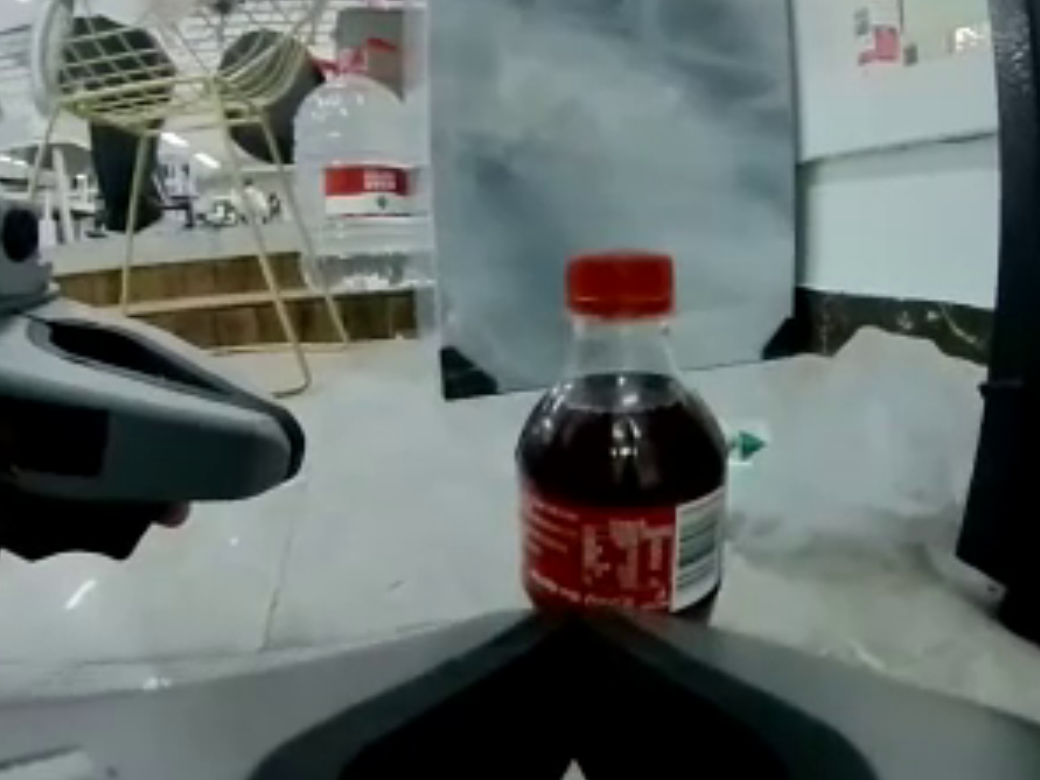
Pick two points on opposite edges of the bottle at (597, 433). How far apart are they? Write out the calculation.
Actual size ≈ 5.5 cm
Edge pixels: (520, 433), (723, 433)
Size in the image = 723 − 520 = 203 px
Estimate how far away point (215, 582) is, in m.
0.24
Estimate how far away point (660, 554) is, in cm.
12.9
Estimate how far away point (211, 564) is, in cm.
25.9
